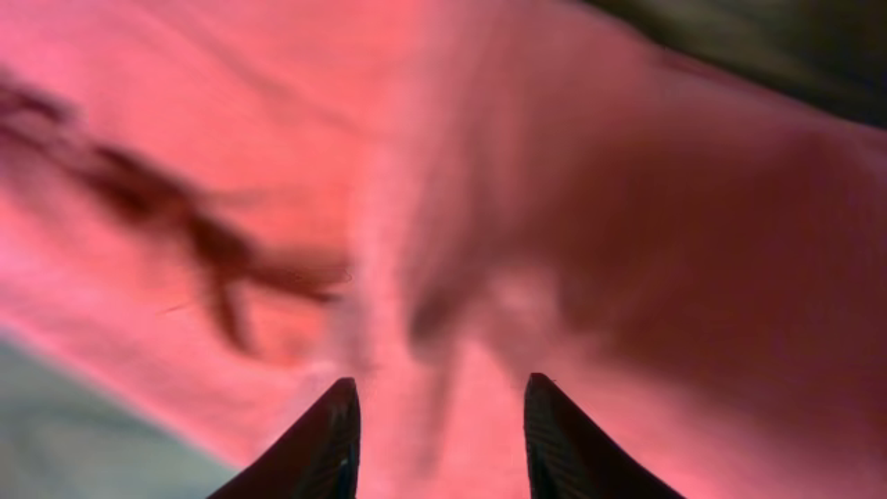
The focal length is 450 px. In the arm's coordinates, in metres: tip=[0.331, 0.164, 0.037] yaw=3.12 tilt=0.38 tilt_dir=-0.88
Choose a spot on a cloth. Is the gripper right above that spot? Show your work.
Cloth: pixel (611, 234)
Where the gripper would land: (478, 339)
Error right in the picture ≈ 0.037 m
Error up in the picture ≈ 0.034 m
Picture right, in the arm's axes = (cos(yaw), sin(yaw)) = (cos(3.12), sin(3.12)) = (-1.000, 0.022)
Picture up, in the arm's axes = (-sin(yaw), cos(yaw)) = (-0.022, -1.000)
Move = error right × picture right + error up × picture up = 0.037 × (-1.000, 0.022) + 0.034 × (-0.022, -1.000) = (-0.038, -0.033) m
Target = tip + move = (0.331, 0.164) + (-0.038, -0.033) = (0.293, 0.131) m
Distance to move = √((-0.038)² + (-0.033)²) = 0.050 m
Lined up (within 0.02 m)? 0.050 ≥ 0.02, so no
